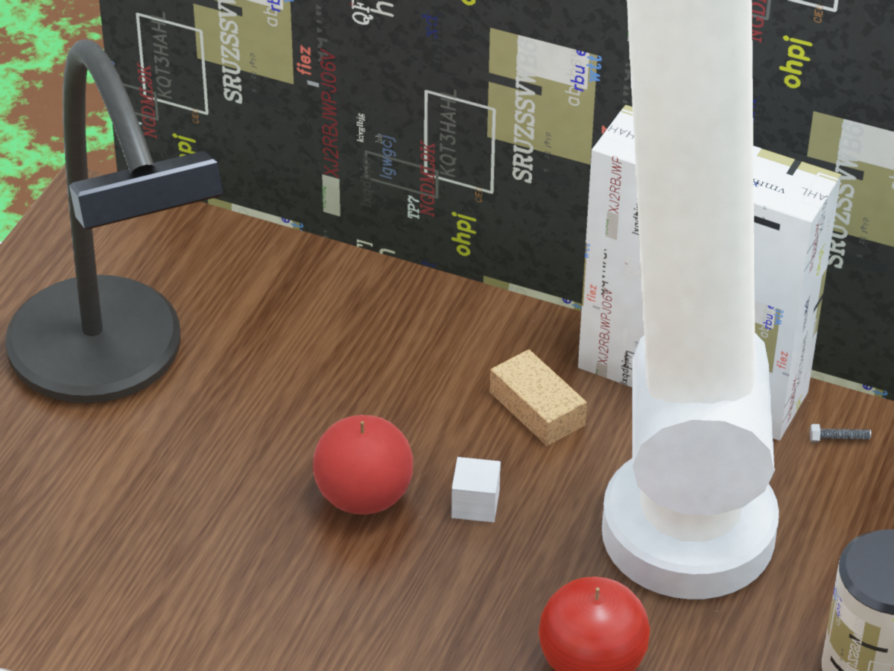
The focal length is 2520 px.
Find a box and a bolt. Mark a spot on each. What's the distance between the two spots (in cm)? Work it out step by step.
Box: at (538, 397), depth: about 188.2 cm
Bolt: at (837, 433), depth: about 188.3 cm
Offset in the image plane: about 22.5 cm
Depth offset = 188.3 - 188.2 = 0.1 cm
Distance = sqrt(offset in the image plane^2 + depth offset^2) = sqrt(22.5^2 + 0.1^2) = 22.5 cm
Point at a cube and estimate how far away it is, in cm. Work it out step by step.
Pixel: (475, 489)
Edge pixels: (472, 520), (478, 459)
Span in the image = sqrt((478 - 472)^2 + (520 - 459)^2) = 61 px
Physical span: about 4.4 cm
Depth = focal length * physical span / span in the image = 2520 * 4.4 / 61 = 181.8 cm
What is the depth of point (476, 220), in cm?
210.6
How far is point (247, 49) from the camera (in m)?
2.082
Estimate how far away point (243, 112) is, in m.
2.132
